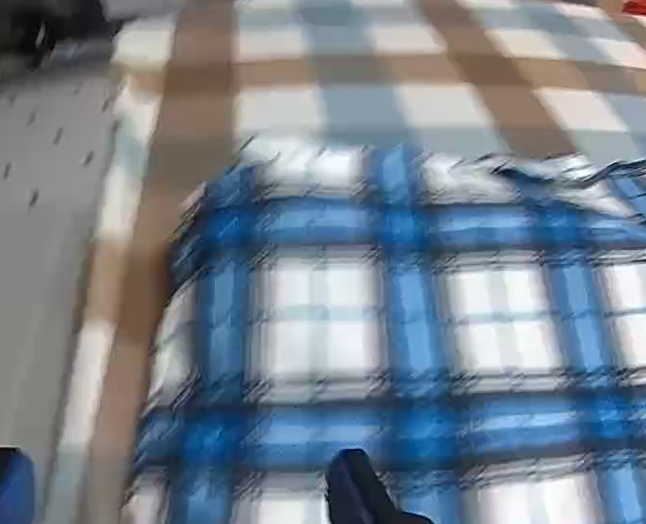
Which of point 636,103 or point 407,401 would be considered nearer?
point 407,401

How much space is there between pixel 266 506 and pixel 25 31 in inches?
66.48

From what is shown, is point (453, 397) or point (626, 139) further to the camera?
point (626, 139)

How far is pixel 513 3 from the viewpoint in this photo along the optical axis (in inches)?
20.74

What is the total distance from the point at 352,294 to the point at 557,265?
99 millimetres

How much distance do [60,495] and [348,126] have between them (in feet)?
0.907

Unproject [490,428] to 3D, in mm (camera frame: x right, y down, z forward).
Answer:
(65, 59, 210)

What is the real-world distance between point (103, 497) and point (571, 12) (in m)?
0.573

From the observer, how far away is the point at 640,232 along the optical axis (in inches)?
10.83

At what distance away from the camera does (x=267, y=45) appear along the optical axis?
458mm

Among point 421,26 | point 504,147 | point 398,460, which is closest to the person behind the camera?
point 398,460

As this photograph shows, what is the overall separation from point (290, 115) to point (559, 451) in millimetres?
267

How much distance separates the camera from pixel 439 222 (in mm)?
267

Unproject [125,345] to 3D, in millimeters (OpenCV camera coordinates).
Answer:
(-86, 37, 249)

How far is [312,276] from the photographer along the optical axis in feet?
0.804

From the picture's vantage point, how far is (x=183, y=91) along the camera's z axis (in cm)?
40.7

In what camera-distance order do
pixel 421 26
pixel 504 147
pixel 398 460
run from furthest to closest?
pixel 421 26 > pixel 504 147 > pixel 398 460

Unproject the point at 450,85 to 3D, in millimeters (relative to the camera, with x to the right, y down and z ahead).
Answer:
(97, -127, 413)

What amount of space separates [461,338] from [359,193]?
0.272ft

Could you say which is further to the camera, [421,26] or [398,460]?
[421,26]

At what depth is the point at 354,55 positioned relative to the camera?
443 mm

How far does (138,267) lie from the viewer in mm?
283

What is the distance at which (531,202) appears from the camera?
0.915ft
